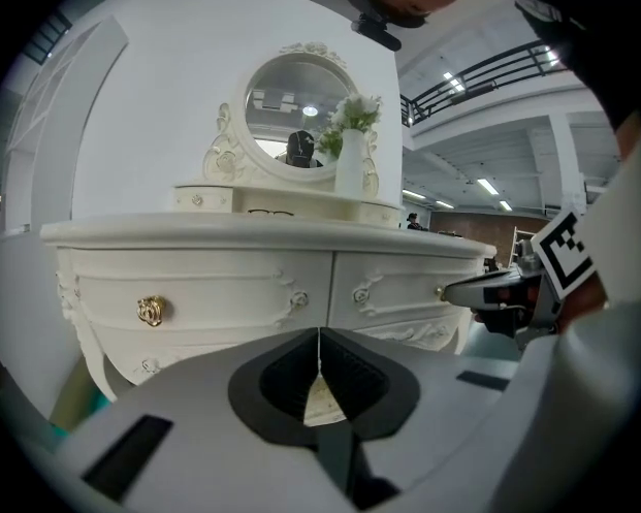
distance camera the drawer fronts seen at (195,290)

About 12.9 cm from the camera.

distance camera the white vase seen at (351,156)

About 45.0 cm from the camera.

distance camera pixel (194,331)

About 13.5 cm from the camera.

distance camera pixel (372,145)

About 53.7 cm from the camera.

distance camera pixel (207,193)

About 32.6 cm from the camera.

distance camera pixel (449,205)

About 450.4 cm from the camera.

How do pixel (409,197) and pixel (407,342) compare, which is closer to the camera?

Pixel (407,342) is nearer the lens.

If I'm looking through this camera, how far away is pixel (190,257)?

Pixel (190,257) sits about 12.0 cm away.

